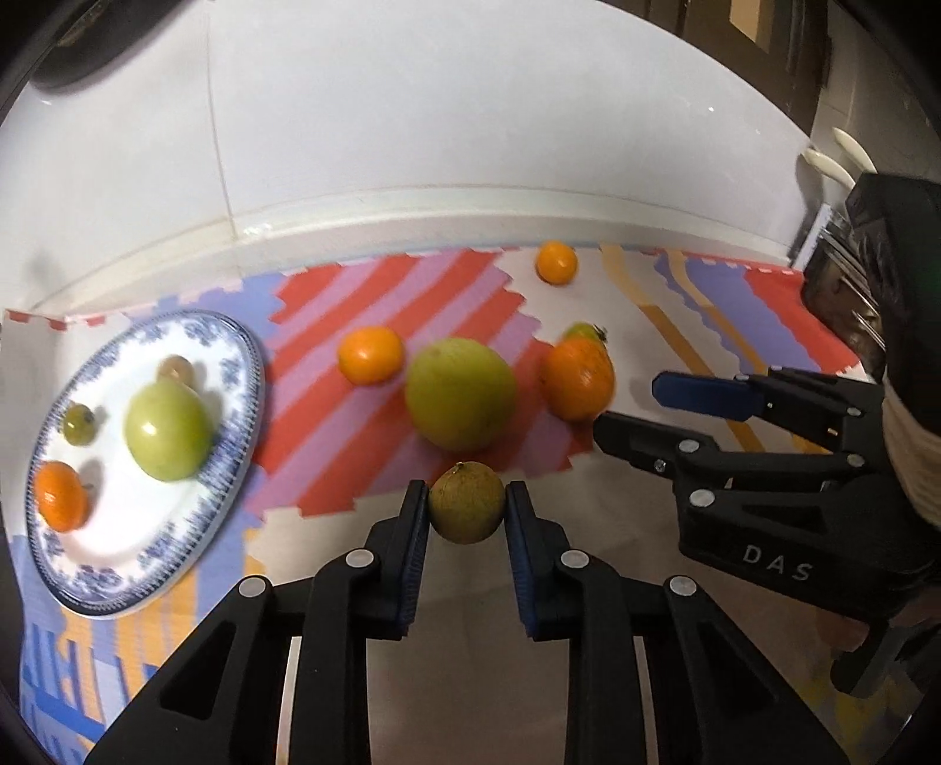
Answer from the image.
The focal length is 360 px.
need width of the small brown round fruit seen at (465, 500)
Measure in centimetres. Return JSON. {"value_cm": 2.3}
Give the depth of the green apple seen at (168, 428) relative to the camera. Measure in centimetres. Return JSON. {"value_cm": 11.8}
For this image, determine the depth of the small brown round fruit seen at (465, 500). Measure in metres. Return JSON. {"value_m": 0.103}
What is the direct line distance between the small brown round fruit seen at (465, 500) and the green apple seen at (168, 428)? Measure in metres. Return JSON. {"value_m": 0.132}
